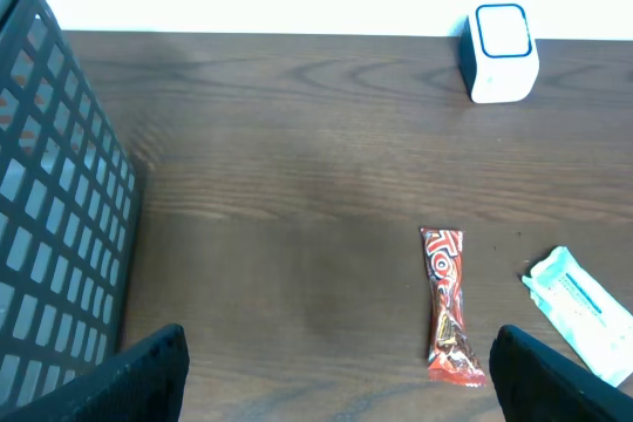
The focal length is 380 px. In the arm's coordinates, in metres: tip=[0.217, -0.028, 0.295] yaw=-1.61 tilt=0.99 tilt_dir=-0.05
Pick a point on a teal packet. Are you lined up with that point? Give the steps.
Teal packet: pixel (608, 338)
Where the gripper would land if lowered vertically: (325, 411)
Gap right in the image ≈ 0.279 m
Gap up in the image ≈ 0.065 m
Image right, in the arm's axes = (cos(yaw), sin(yaw)) = (cos(-1.61), sin(-1.61)) = (-0.039, -0.999)
Image up, in the arm's axes = (-sin(yaw), cos(yaw)) = (0.999, -0.039)
Move = gap right · image right + gap up · image up = 0.279 · (-0.039, -0.999) + 0.065 · (0.999, -0.039) = (0.054, -0.281) m
New position = tip + move = (0.217, -0.028) + (0.054, -0.281) = (0.271, -0.309) m
Length of the move = √(0.054² + (-0.281)²) = 0.286 m
Lined up (within 0.02 m)? 0.286 ≥ 0.02, so no
